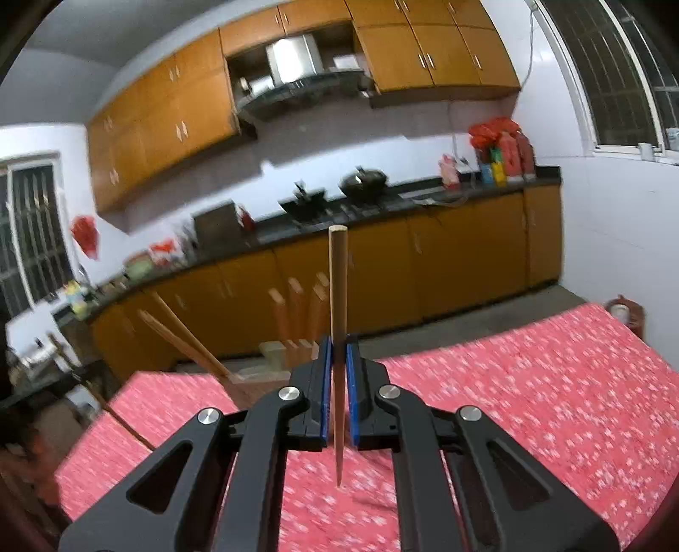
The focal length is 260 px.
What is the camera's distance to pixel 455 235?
1.363 metres

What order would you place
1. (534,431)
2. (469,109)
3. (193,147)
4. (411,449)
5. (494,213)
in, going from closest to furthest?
(411,449) → (534,431) → (494,213) → (193,147) → (469,109)

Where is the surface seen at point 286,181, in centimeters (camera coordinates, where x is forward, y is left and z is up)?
(183.9, 39.0, 69.8)

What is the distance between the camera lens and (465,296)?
4.876 feet

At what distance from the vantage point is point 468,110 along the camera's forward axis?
5.200 ft

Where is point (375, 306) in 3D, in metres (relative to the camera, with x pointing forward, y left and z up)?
(1.526, -0.213, -0.182)

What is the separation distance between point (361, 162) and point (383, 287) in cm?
94.2

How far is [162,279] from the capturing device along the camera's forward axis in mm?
1513

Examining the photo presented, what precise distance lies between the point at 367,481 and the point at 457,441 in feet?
0.888

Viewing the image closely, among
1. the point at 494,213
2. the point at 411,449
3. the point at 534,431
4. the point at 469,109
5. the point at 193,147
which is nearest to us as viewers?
the point at 411,449

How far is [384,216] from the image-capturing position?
1350mm

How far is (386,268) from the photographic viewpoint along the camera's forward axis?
1.444 metres

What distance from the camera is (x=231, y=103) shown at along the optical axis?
1.319m

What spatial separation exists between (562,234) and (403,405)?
1998 millimetres

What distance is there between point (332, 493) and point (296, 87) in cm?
171.6

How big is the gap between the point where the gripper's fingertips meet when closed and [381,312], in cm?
144.5

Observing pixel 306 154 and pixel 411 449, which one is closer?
pixel 411 449

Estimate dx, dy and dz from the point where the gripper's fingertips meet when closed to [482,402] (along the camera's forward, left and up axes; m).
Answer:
(0.178, -0.207, -0.147)

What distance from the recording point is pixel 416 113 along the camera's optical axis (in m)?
1.632

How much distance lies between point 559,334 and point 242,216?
6.506ft

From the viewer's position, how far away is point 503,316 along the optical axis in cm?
139.8

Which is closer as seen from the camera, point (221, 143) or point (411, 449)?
point (411, 449)

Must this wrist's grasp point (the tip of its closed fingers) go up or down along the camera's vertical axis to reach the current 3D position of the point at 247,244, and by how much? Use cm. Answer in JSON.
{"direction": "up", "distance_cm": 22.5}

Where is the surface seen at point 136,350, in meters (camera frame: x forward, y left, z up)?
(1.365, 1.410, -0.516)

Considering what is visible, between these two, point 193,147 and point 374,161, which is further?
point 374,161

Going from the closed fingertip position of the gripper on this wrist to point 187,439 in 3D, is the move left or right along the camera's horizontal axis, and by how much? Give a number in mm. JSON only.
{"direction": "left", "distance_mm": 43}

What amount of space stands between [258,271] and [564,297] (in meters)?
2.035
